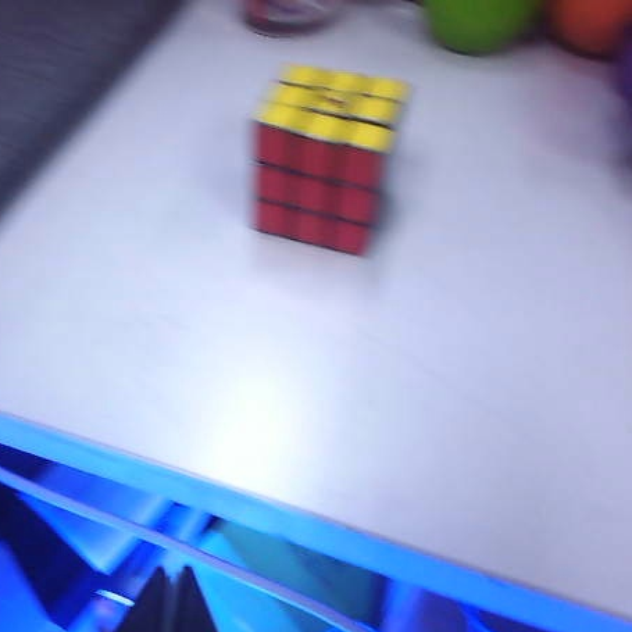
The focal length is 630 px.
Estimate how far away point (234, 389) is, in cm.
24.4
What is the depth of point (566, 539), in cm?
20.5
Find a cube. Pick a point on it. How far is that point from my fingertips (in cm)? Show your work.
Where the fingertips would meet: pixel (172, 577), depth ≈ 9.6 cm
Cube: pixel (327, 124), depth ≈ 26.5 cm
Forward = object depth − fingertip depth = 26.5 − 9.6 = 16.9 cm
Right of the fingertips ≈ 4.9 cm
Down from the fingertips ≈ -12.4 cm
Total distance = √(forward² + right² + down²) = √(16.9² + 4.9² + (-12.4)²) = 21.5 cm
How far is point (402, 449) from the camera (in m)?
0.227
